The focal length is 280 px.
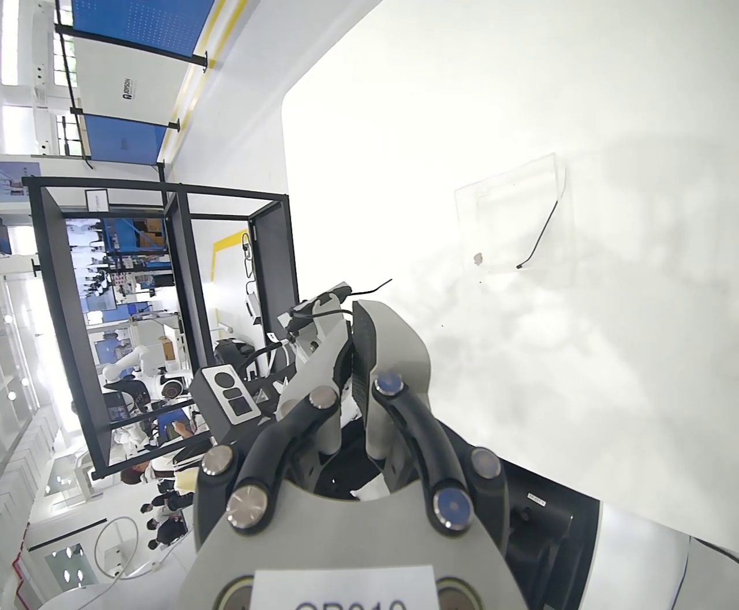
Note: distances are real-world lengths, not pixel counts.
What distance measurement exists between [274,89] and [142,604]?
9.006ft

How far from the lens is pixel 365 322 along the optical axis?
4.16 inches

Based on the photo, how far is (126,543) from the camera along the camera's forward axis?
128.60 inches

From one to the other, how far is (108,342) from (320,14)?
15.846 ft

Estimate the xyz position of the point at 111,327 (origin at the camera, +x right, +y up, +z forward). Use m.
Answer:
(-3.693, -0.296, 3.981)

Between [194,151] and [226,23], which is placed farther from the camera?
[194,151]

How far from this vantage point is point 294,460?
7.2 cm

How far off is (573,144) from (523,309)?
162 mm

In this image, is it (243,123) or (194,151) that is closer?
(243,123)

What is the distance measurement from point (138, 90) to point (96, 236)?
84.03 inches

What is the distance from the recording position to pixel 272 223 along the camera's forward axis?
1.26 metres

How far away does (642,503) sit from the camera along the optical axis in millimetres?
229

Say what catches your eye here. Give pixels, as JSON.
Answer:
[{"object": "clear plastic sheet", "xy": [515, 214]}, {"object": "zip tie", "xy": [376, 286]}]

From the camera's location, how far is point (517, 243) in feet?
0.94

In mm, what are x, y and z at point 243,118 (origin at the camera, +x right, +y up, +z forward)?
(-1113, 1798, 2530)

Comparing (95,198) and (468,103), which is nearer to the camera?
(468,103)

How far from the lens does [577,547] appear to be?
478 mm

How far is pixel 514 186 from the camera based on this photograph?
0.28m
